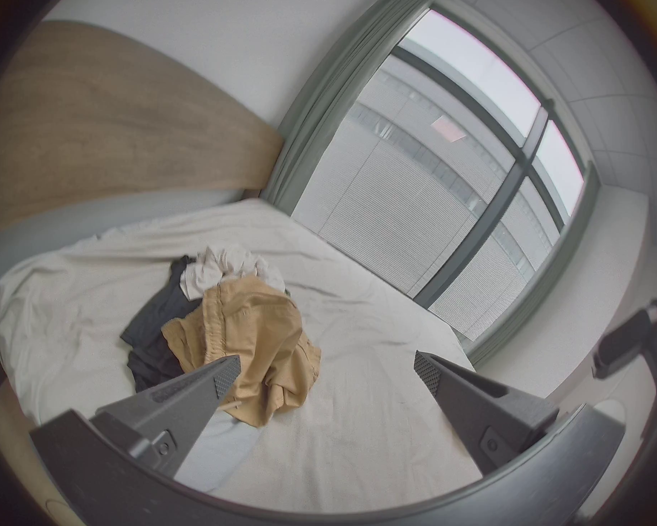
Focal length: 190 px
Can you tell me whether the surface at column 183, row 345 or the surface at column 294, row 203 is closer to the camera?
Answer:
The surface at column 183, row 345 is nearer the lens.
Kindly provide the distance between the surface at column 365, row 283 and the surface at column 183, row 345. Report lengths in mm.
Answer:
That's roughly 1006 millimeters.
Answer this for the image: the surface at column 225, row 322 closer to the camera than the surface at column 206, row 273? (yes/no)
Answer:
Yes
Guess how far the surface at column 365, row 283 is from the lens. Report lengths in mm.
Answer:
The depth is 1131 millimeters.
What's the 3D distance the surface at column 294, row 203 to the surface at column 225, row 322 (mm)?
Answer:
About 1199 millimeters, straight-line.
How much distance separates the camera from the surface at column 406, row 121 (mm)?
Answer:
It's 1148 millimeters away.
